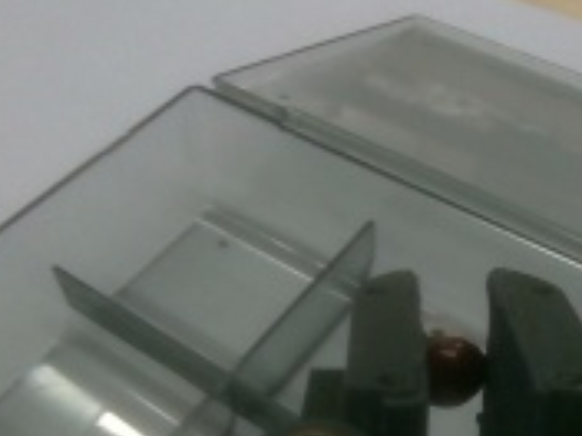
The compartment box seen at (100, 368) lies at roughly 19.9 centimetres from the camera.
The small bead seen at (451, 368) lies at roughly 9.0 centimetres from the camera.
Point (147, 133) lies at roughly 20.2 centimetres from the camera.
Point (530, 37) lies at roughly 29.3 centimetres from the camera.
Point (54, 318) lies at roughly 20.2 centimetres from the camera.
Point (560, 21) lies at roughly 30.0 centimetres from the camera.
